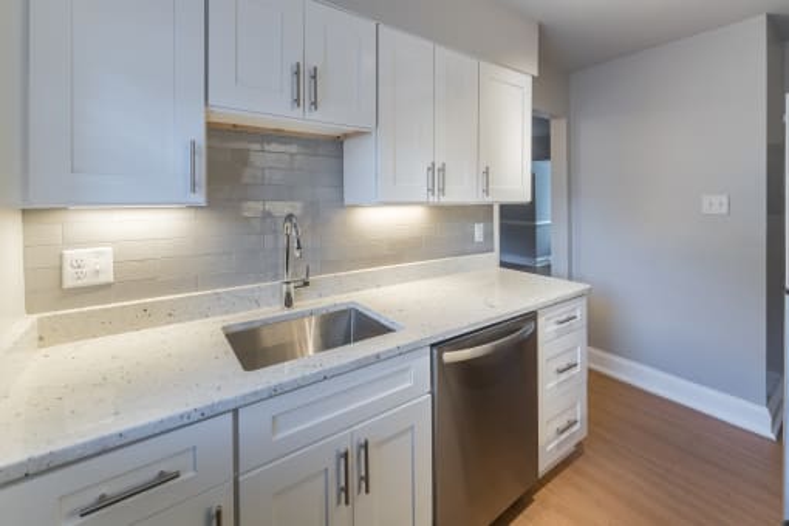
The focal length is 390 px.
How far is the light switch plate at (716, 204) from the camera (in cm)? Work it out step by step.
Edges: (701, 204), (729, 204)
Physical span: about 17.1 cm
Span in the image = 729 - 701 = 28 px
Distance = focal length * physical span / span in the image = 390 * 17.1 / 28 = 238.2 cm
